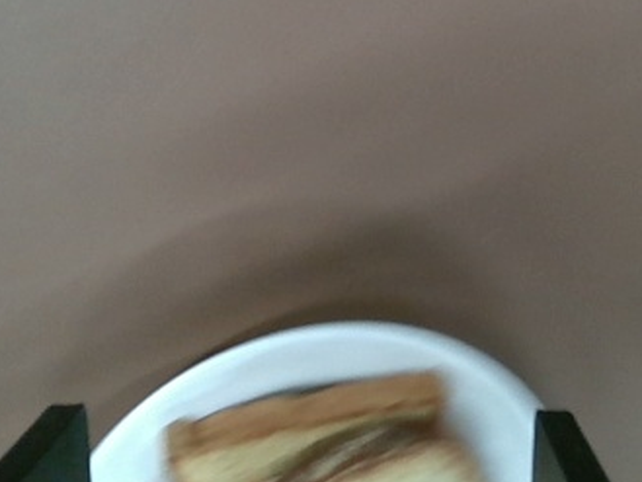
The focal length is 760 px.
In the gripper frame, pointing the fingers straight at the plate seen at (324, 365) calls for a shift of 0.5 centimetres left and 4.3 centimetres down.
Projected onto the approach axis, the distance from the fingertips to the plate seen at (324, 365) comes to 14.0 centimetres.
